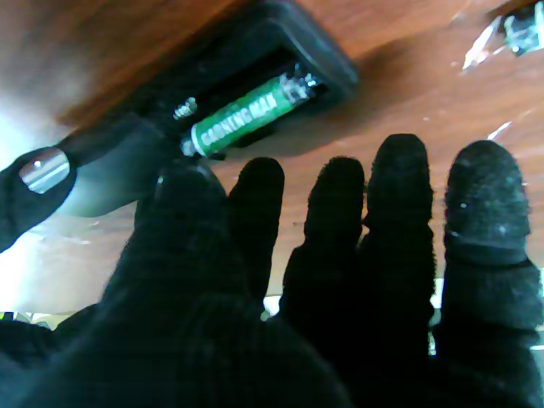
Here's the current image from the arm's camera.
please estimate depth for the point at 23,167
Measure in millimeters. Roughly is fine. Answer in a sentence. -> The point at 23,167 sits about 128 millimeters away.
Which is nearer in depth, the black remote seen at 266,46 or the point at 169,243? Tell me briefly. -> Looks like the point at 169,243.
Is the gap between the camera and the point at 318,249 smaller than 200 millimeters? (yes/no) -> Yes
